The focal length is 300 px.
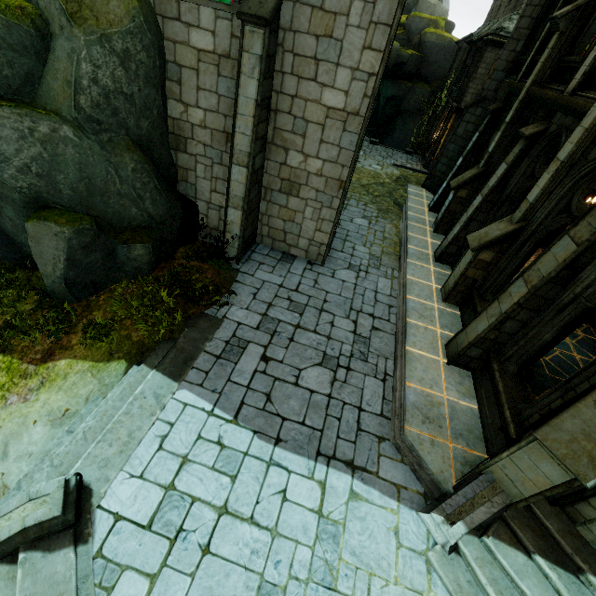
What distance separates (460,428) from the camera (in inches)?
251

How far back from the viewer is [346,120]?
7570 millimetres

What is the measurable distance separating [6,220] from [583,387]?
1176 cm

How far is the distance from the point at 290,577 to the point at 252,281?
668 cm

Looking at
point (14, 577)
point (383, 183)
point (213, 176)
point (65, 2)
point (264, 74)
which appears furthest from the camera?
point (383, 183)

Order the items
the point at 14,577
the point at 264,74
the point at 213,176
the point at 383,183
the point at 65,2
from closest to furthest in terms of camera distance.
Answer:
the point at 14,577, the point at 65,2, the point at 264,74, the point at 213,176, the point at 383,183

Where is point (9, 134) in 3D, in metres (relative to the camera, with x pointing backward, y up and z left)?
(-5.60, 3.07, 5.42)

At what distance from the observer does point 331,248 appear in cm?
1131

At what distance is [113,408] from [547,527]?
25.7ft

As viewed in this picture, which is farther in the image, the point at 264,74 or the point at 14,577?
the point at 264,74

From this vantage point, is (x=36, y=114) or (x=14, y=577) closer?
(x=14, y=577)

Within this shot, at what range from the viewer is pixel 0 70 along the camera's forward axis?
5480mm

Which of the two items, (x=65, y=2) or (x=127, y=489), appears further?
(x=65, y=2)

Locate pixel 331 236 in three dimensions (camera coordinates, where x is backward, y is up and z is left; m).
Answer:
(-9.52, 1.98, -1.06)

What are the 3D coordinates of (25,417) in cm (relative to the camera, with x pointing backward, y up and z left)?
(-584, -234, 533)

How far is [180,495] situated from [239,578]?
1467mm

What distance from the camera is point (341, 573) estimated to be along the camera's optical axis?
14.8 feet

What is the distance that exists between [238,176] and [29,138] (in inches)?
168

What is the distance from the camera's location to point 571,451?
398 cm

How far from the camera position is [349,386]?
6.96 meters

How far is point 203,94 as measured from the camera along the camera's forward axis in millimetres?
7598

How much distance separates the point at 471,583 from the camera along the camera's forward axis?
184 inches

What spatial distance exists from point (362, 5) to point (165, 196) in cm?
605
